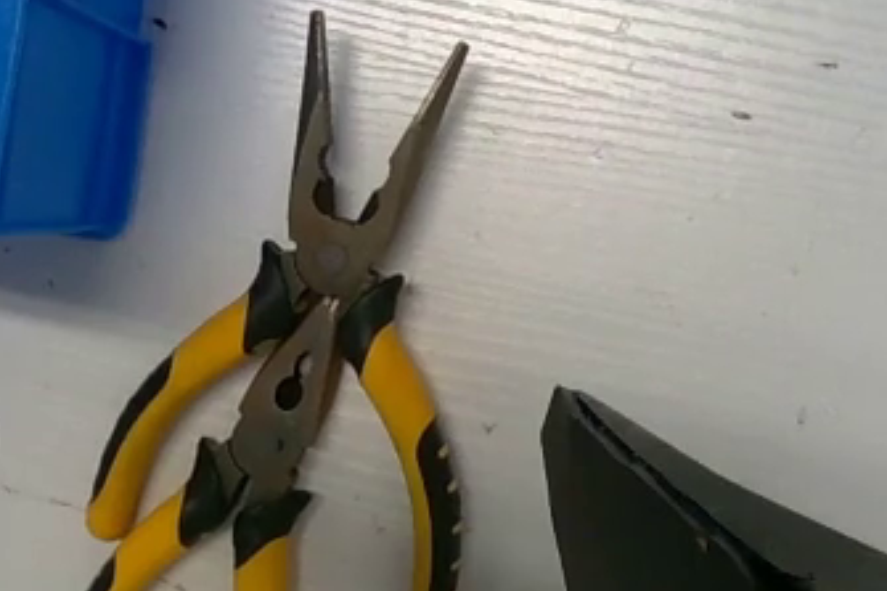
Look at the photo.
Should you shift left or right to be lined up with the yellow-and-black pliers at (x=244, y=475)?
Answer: Left.
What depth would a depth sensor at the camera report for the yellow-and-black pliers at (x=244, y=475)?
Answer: Approx. 27.3cm.
